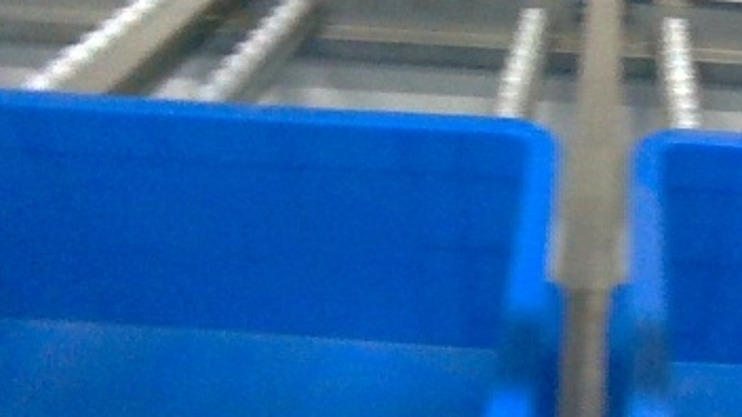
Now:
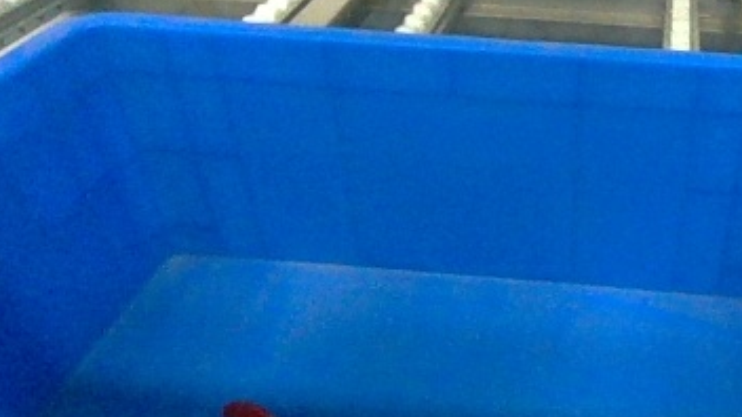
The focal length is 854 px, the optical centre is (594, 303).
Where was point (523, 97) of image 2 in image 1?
[231, 159]
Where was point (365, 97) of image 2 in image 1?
[73, 159]
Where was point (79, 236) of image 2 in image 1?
out of view
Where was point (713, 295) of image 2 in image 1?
[465, 347]
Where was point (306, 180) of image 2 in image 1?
[33, 239]
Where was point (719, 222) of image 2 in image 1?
[455, 277]
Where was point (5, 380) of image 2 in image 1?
out of view
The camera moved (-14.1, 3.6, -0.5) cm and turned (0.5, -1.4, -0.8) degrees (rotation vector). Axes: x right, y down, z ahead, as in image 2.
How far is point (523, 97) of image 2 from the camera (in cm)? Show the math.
In image 1: (231, 159)
Lens distortion: small
Corrected for the turn = (231, 159) rotated by (-0.5, 1.4, 0.8) degrees = (258, 163)
Parallax in x = 258 - 523 = -265 px
Pixels from centre = 258 - 594 = -336 px
Depth = (focal length * move right - pixels from centre * move ahead) / parallax = (854 * (-14.1) - (-336) * (-0.5)) / (-265) = (-12041.4 - 168) / (-265) = -12209.4 / (-265) = 46.1 cm
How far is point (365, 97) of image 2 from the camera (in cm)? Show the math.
In image 1: (73, 159)
Lens distortion: small
Corrected for the turn = (73, 159) rotated by (-0.5, 1.4, 0.8) degrees = (104, 162)
Parallax in x = 104 - 365 = -261 px
Pixels from centre = 104 - 594 = -490 px
Depth = (focal length * move right - pixels from centre * move ahead) / parallax = (854 * (-14.1) - (-490) * (-0.5)) / (-261) = (-12041.4 - 245) / (-261) = -12286.4 / (-261) = 47.1 cm
